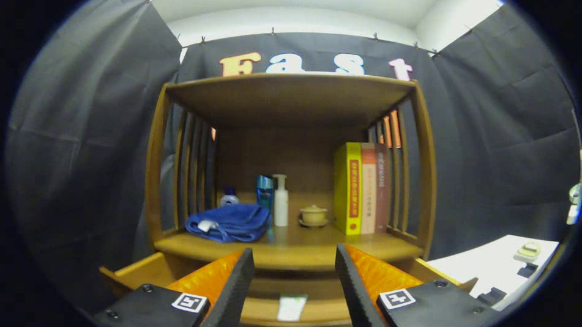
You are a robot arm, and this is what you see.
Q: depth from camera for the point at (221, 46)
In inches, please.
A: about 50.9 in
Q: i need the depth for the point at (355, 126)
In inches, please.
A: about 26.9 in
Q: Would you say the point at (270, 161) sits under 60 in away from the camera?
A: yes
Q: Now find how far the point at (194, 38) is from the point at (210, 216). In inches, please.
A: about 74.1 in
